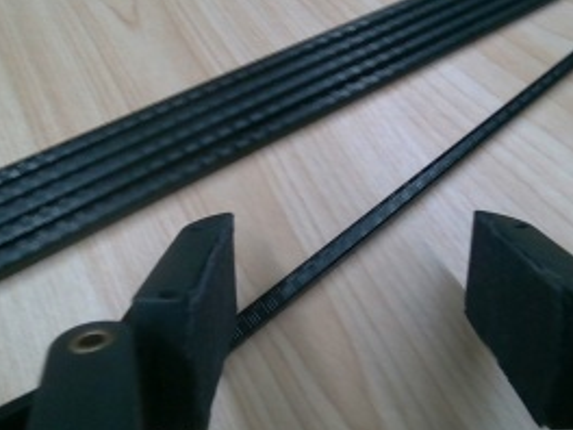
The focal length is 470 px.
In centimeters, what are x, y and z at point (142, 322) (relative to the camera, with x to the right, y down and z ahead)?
(-2.0, 1.5, 6.6)

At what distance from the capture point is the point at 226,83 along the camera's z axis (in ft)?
0.451

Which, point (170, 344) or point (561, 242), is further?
point (561, 242)

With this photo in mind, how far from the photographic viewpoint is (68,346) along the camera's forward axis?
63 millimetres

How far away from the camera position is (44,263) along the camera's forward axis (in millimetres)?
119

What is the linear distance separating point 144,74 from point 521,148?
112 mm

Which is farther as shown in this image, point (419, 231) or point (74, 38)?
point (74, 38)

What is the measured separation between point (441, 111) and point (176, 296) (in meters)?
0.096

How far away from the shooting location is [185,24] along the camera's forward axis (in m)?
0.155

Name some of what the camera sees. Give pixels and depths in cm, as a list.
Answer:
- single black strip (439, 166): 12.3 cm

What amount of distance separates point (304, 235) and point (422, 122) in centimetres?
4.7

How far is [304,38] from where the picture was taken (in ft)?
0.488

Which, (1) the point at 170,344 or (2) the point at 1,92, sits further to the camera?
(2) the point at 1,92

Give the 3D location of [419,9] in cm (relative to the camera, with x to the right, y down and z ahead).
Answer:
(4.2, -6.5, 14.6)

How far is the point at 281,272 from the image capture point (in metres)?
0.113

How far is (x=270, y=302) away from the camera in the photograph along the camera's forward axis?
11.0 centimetres

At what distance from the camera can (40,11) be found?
16.4cm
